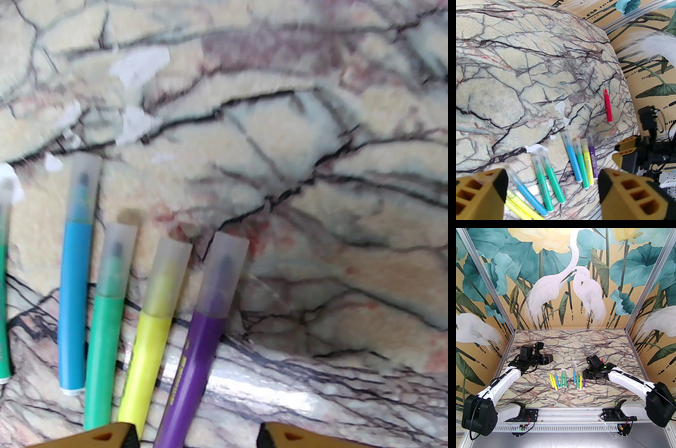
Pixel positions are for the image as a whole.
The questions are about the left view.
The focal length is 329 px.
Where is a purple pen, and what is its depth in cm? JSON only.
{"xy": [192, 349], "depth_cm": 14.1}
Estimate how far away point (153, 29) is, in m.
0.15
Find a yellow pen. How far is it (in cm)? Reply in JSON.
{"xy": [148, 339], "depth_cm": 14.7}
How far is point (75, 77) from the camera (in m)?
0.17
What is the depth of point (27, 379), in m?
0.19
